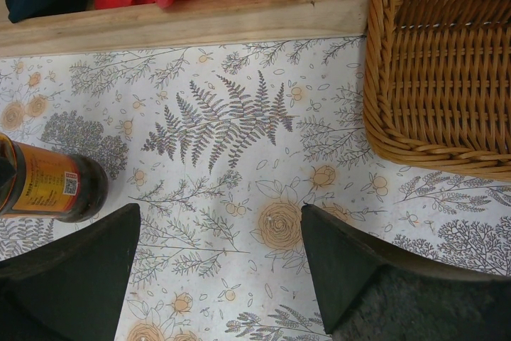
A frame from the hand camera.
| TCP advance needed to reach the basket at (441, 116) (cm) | 10.5 |
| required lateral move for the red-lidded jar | left |
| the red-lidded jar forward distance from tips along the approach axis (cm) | 5.8 |
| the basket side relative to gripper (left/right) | right |
